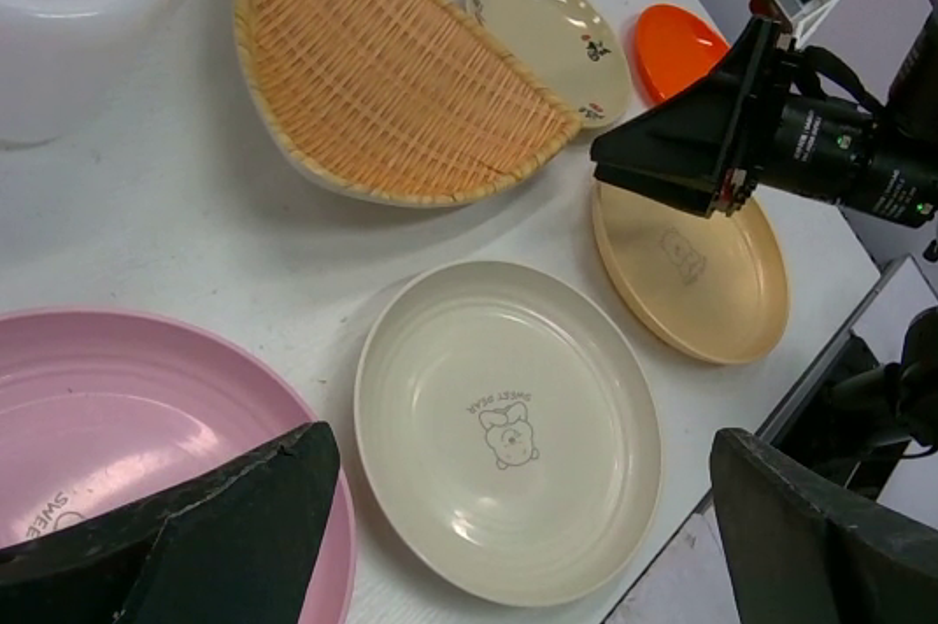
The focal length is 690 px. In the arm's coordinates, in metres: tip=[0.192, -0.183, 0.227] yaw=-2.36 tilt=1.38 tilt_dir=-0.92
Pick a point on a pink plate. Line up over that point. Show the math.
Pink plate: pixel (123, 405)
Going straight down, the gripper lands at: (272, 573)
Error right in the picture ≈ -0.075 m
Error up in the picture ≈ 0.063 m
Picture right, in the arm's axes = (cos(yaw), sin(yaw)) = (cos(-2.36), sin(-2.36)) = (-0.710, -0.704)
Picture up, in the arm's axes = (-sin(yaw), cos(yaw)) = (0.704, -0.710)
Move = error right · picture right + error up · picture up = -0.075 · (-0.710, -0.704) + 0.063 · (0.704, -0.710) = (0.098, 0.008) m
Target = tip + move = (0.192, -0.183) + (0.098, 0.008) = (0.290, -0.175) m
Length of the move = √(0.098² + 0.008²) = 0.098 m
Already lined up (within 0.02 m)? 0.098 ≥ 0.02, so no
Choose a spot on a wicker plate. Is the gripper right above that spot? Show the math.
Wicker plate: pixel (384, 93)
Going straight down, the gripper lands at: (272, 573)
Error right in the picture ≈ 0.015 m
Error up in the picture ≈ 0.292 m
Picture right, in the arm's axes = (cos(yaw), sin(yaw)) = (cos(-2.36), sin(-2.36)) = (-0.710, -0.704)
Picture up, in the arm's axes = (-sin(yaw), cos(yaw)) = (0.704, -0.710)
Move = error right · picture right + error up · picture up = 0.015 · (-0.710, -0.704) + 0.292 · (0.704, -0.710) = (0.195, -0.218) m
Target = tip + move = (0.192, -0.183) + (0.195, -0.218) = (0.387, -0.401) m
Length of the move = √(0.195² + (-0.218)²) = 0.292 m
Lined up (within 0.02 m)? 0.292 ≥ 0.02, so no
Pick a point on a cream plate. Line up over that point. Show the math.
Cream plate: pixel (509, 428)
Going straight down, the gripper lands at: (272, 573)
Error right in the picture ≈ 0.117 m
Error up in the picture ≈ 0.092 m
Picture right, in the arm's axes = (cos(yaw), sin(yaw)) = (cos(-2.36), sin(-2.36)) = (-0.710, -0.704)
Picture up, in the arm's axes = (-sin(yaw), cos(yaw)) = (0.704, -0.710)
Move = error right · picture right + error up · picture up = 0.117 · (-0.710, -0.704) + 0.092 · (0.704, -0.710) = (-0.018, -0.148) m
Target = tip + move = (0.192, -0.183) + (-0.018, -0.148) = (0.174, -0.331) m
Length of the move = √((-0.018)² + (-0.148)²) = 0.149 m
Already lined up (within 0.02 m)? 0.149 ≥ 0.02, so no
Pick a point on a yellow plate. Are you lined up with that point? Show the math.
Yellow plate: pixel (703, 283)
Going straight down, the gripper lands at: (272, 573)
Error right in the picture ≈ 0.286 m
Error up in the picture ≈ 0.247 m
Picture right, in the arm's axes = (cos(yaw), sin(yaw)) = (cos(-2.36), sin(-2.36)) = (-0.710, -0.704)
Picture up, in the arm's axes = (-sin(yaw), cos(yaw)) = (0.704, -0.710)
Move = error right · picture right + error up · picture up = 0.286 · (-0.710, -0.704) + 0.247 · (0.704, -0.710) = (-0.029, -0.377) m
Target = tip + move = (0.192, -0.183) + (-0.029, -0.377) = (0.163, -0.560) m
Length of the move = √((-0.029)² + (-0.377)²) = 0.378 m
Lined up (within 0.02 m)? 0.378 ≥ 0.02, so no
